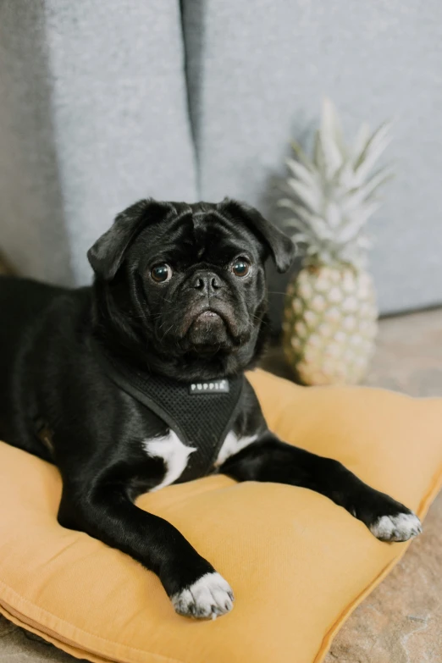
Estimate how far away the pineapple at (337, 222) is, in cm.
95.5
